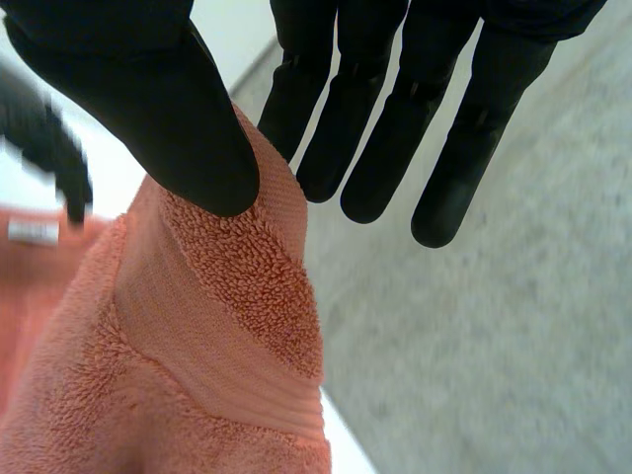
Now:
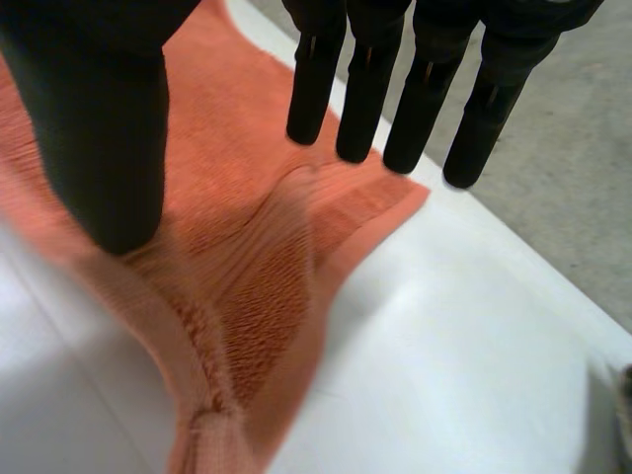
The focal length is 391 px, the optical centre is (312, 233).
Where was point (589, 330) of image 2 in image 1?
out of view
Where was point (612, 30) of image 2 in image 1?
[461, 357]
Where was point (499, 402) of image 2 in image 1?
out of view
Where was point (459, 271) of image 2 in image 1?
out of view
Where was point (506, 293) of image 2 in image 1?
out of view
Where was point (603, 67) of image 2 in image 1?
[456, 381]
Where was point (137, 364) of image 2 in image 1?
out of view
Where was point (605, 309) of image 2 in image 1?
out of view
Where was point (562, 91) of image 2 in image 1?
[430, 388]
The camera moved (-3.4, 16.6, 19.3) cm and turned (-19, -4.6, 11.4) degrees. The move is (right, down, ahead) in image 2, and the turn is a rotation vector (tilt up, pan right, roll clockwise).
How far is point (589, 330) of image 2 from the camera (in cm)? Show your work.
Same point in image 1: out of view, so can't triangulate
Estimated depth ≈ 39.7 cm
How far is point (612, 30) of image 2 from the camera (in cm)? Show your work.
Same point in image 1: (461, 357)
Lens distortion: small
Corrected for the turn = (461, 357) rotated by (19, 4.6, -11.4) degrees = (501, 192)
Disparity in y = 192 - 30 = 162 px
Pixels from centre = 192 - 233 = -41 px
Depth = (focal length × move down - pixels from centre × move ahead) / disparity = (391 × 16.6 - (-41) × 19.3) / 162 = (6490.6 - (-791.3)) / 162 = 7281.9 / 162 = 44.9 cm
